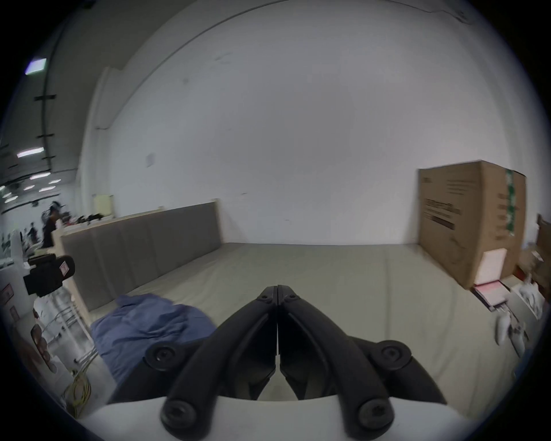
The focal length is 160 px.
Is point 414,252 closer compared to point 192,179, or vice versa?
point 414,252

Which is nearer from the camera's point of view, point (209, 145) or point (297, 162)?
point (297, 162)

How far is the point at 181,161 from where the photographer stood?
138.0 centimetres

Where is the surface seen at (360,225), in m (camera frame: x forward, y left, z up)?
(0.973, -0.559, -0.030)

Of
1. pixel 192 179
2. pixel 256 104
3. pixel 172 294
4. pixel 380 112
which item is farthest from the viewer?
pixel 192 179

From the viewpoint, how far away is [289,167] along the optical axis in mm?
1060

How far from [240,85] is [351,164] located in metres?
1.093

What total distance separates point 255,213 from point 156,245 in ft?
2.364

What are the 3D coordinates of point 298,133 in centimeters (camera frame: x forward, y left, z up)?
(98.6, -15.7, 58.5)

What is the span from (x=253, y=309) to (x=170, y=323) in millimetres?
508

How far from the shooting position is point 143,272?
65.0 cm

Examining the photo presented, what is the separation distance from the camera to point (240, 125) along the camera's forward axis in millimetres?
1107

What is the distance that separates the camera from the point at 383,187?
2.873 ft

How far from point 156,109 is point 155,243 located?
1.902m

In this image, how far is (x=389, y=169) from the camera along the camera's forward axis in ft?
2.751

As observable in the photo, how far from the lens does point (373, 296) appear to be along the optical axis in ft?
1.548

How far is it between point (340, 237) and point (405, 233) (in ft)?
1.530

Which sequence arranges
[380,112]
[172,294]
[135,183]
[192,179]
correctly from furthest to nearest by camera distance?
[135,183]
[192,179]
[380,112]
[172,294]

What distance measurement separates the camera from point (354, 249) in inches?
35.68

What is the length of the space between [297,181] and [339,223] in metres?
0.395

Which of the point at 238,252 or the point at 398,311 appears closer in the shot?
the point at 398,311

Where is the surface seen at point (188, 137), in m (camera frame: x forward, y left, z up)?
(1.296, 0.840, 0.806)

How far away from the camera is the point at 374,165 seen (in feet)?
2.852
